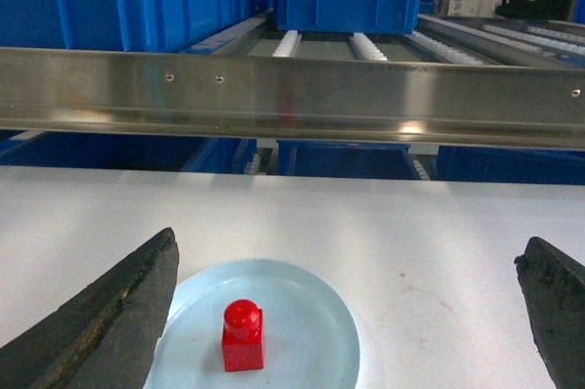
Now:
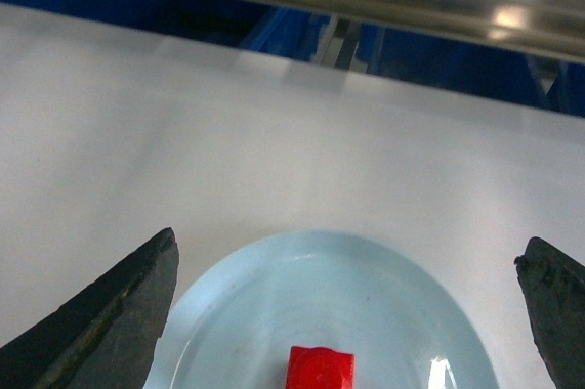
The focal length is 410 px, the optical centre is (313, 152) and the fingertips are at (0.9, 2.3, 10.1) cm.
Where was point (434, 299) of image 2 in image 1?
[315, 287]
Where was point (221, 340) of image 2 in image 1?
[182, 335]
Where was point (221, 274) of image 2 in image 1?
[177, 297]
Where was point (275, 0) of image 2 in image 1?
[200, 134]
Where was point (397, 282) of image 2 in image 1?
[293, 284]
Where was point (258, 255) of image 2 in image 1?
[201, 282]
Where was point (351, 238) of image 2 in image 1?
[262, 261]
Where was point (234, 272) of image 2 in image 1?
[186, 295]
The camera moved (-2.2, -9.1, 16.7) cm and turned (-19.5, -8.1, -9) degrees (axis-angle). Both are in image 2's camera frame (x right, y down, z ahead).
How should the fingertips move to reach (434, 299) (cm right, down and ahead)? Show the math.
Same point in image 1: (315, 287)
Lens distortion: small
Corrected for the turn = (315, 287) rotated by (19.5, 8.1, 9) degrees = (363, 147)
Shift in y = 147 - 299 = -152 px
Pixels from centre = 147 - 152 = -5 px
Depth = (focal length * move down - pixels from centre * move ahead) / shift = (410 * (-9.1) - (-5) * 16.7) / (-152) = (-3731 - (-83.5)) / (-152) = -3647.5 / (-152) = 24.0 cm
Right of the camera = (x - centre x) * depth / focal length = (434 - 313) * 24.0 / 410 = 7.1 cm
Down from the camera = (y - centre y) * depth / focal length = (299 - 152) * 24.0 / 410 = 8.6 cm
From the fingertips = (right, down, depth) - fingertips = (7.1, 8.6, 24.0) - (0.9, 2.3, 10.1) = (6.2, 6.3, 13.9) cm
Is that point where the fingertips would close? no
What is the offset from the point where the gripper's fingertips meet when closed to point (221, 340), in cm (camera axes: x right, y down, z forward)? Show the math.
Same point in image 1: (182, 335)
Lens distortion: small
Corrected for the turn = (182, 335) rotated by (19.5, 8.1, 9) degrees = (238, 166)
Shift in y = 166 - 340 = -174 px
Pixels from centre = 166 - 152 = 14 px
Depth = (focal length * move down - pixels from centre * move ahead) / shift = (410 * (-9.1) - 14 * 16.7) / (-174) = (-3731 - 233.8) / (-174) = -3964.8 / (-174) = 22.8 cm
Right of the camera = (x - centre x) * depth / focal length = (221 - 313) * 22.8 / 410 = -5.1 cm
Down from the camera = (y - centre y) * depth / focal length = (340 - 152) * 22.8 / 410 = 10.5 cm
From the fingertips = (right, down, depth) - fingertips = (-5.1, 10.5, 22.8) - (0.9, 2.3, 10.1) = (-6.0, 8.2, 12.7) cm
Is that point where the fingertips would close? no
